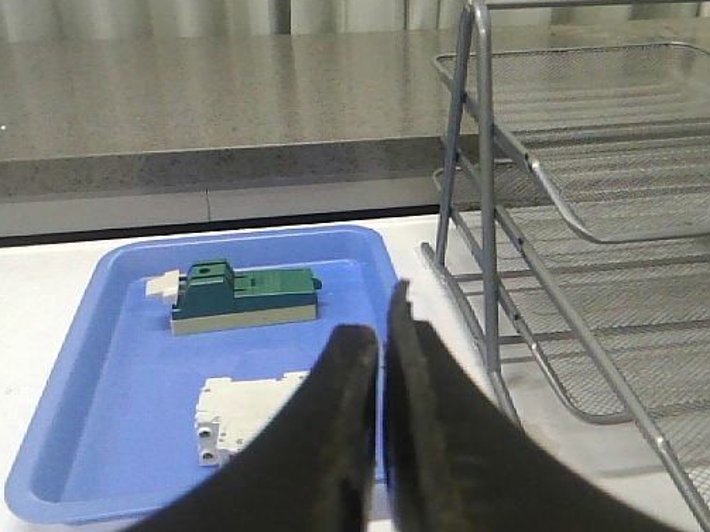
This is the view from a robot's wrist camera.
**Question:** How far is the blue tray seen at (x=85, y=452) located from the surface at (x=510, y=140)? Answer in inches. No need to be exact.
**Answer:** 13

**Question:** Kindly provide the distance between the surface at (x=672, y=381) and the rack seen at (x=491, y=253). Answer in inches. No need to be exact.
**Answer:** 6

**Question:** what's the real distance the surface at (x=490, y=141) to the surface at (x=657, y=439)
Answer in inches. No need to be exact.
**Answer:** 9

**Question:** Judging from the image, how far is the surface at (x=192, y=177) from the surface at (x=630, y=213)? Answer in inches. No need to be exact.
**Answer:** 18

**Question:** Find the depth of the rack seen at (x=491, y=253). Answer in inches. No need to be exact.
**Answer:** 19

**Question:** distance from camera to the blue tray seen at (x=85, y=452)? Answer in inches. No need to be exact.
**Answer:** 19

